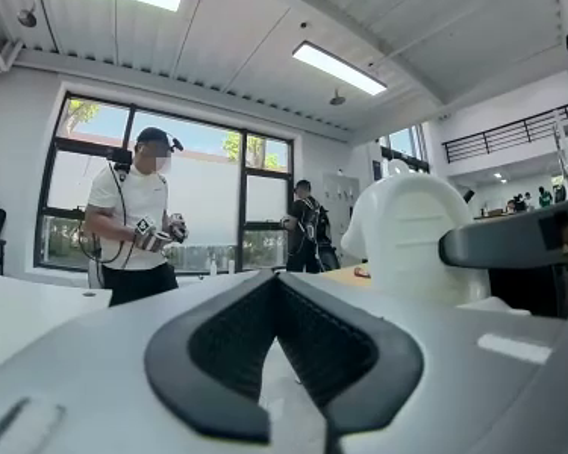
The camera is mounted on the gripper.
- How far does the spot at column 388, row 124 lie from the point of view of this shot in centimeters? A rough figure will do. Answer in a sentence.
- Measured from the camera, the spot at column 388, row 124 is 343 centimetres away.
- Report the depth value at the spot at column 390, row 77. Measure in centimeters. A rough figure will do. Answer in a sentence.
- As far as I can tell, the spot at column 390, row 77 is 233 centimetres from the camera.
- The spot at column 81, row 183 — depth in centimeters? A rough figure will do. Answer in a sentence.
- Along the camera's viewing axis, the spot at column 81, row 183 is 213 centimetres out.
- In this photo, does the spot at column 455, row 73 lie less than 400 centimetres from the point the shot was taken from? (Y/N)
- Y
